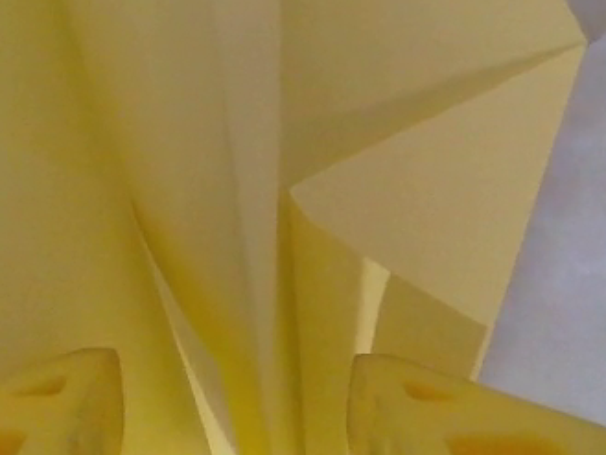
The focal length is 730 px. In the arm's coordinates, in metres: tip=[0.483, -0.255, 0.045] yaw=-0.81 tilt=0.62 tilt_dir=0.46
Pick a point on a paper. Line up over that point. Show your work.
Paper: pixel (175, 43)
Where the gripper would land: (225, 376)
Error right in the image ≈ -0.008 m
Error up in the image ≈ 0.048 m
Image right, in the arm's axes = (cos(yaw), sin(yaw)) = (cos(-0.81), sin(-0.81)) = (0.689, -0.724)
Image up, in the arm's axes = (-sin(yaw), cos(yaw)) = (0.724, 0.689)
Move = error right · image right + error up · image up = -0.008 · (0.689, -0.724) + 0.048 · (0.724, 0.689) = (0.029, 0.039) m
New position = tip + move = (0.483, -0.255) + (0.029, 0.039) = (0.512, -0.216) m
Distance to move = √(0.029² + 0.039²) = 0.049 m
Already lined up (within 0.02 m)? 0.049 ≥ 0.02, so no
